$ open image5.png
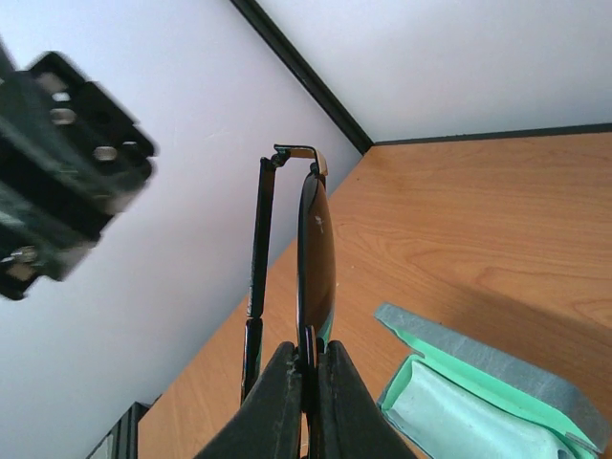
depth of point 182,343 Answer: 76.6 centimeters
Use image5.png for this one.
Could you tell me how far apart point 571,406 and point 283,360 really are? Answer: 18.9 centimeters
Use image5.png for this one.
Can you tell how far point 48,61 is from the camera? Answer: 16.7 centimeters
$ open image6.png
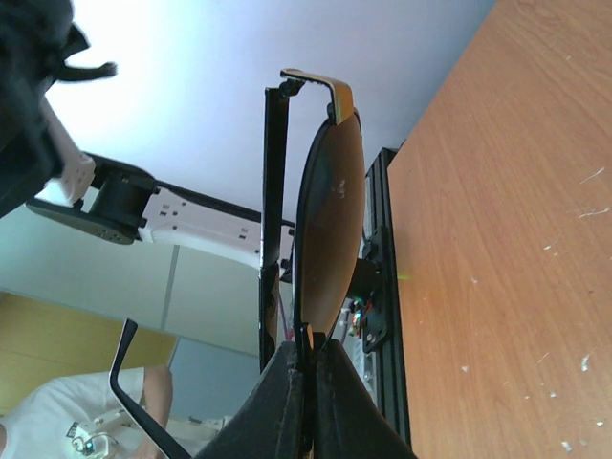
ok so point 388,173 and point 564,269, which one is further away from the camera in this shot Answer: point 388,173
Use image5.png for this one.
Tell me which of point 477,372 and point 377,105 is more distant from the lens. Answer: point 377,105
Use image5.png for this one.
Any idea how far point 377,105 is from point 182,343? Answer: 61.1 centimeters
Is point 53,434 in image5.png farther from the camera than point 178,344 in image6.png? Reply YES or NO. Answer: NO
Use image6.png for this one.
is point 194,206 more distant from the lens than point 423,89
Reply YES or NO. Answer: NO
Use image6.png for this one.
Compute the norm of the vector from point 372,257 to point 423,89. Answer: 31.2 centimeters
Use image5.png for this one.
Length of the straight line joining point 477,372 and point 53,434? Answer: 80.3 centimeters
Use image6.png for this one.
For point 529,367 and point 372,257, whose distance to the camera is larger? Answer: point 372,257
